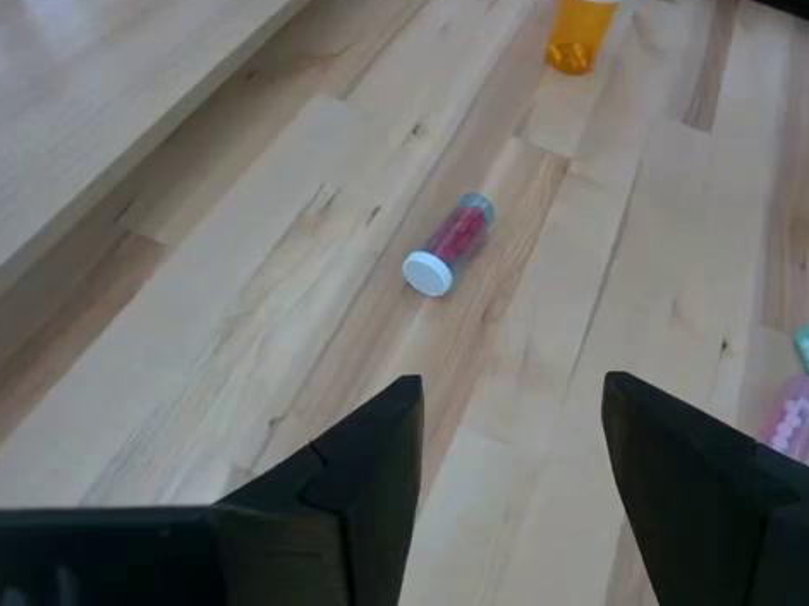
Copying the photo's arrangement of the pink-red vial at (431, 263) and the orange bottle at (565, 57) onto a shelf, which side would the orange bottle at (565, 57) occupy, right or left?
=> right
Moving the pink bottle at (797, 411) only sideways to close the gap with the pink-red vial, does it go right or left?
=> left
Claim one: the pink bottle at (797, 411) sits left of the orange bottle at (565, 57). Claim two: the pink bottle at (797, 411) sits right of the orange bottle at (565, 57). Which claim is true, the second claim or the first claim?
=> the second claim
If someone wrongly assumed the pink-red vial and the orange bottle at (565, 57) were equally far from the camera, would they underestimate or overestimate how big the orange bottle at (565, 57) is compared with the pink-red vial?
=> underestimate
